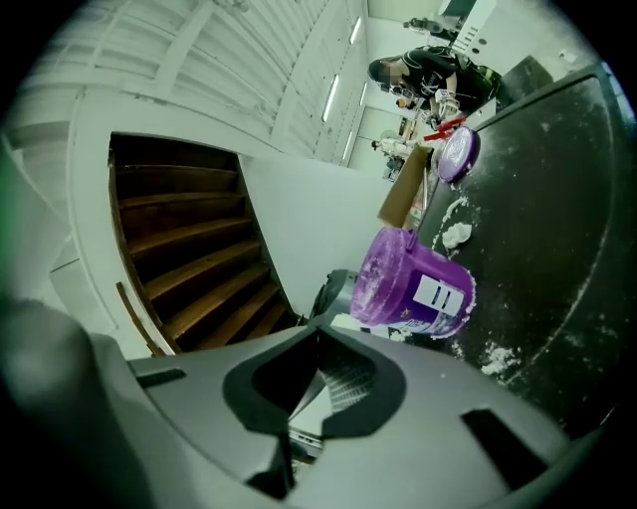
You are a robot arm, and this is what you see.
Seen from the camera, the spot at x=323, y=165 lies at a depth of 1.30 metres.
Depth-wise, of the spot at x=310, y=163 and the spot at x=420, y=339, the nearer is the spot at x=420, y=339.
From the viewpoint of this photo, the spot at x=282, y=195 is 1.44 metres away.
